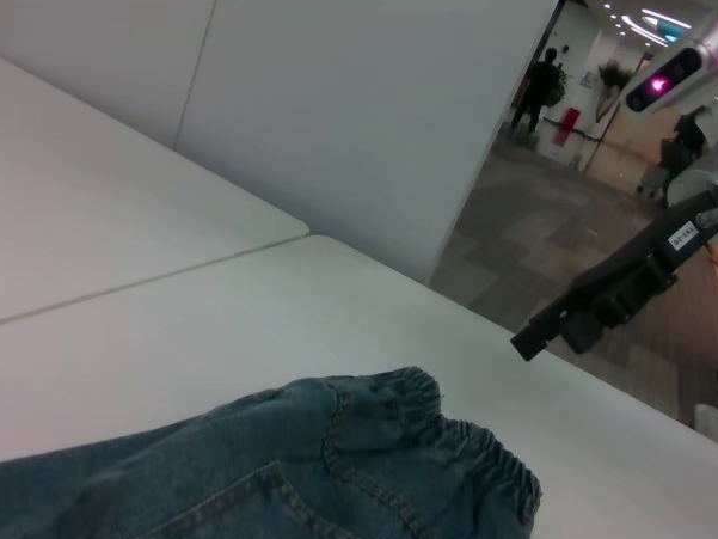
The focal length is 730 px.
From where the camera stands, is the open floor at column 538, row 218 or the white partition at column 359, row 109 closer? white partition
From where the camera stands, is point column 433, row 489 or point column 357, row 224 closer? point column 433, row 489
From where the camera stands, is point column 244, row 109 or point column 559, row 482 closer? point column 559, row 482
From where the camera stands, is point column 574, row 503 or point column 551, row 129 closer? point column 574, row 503
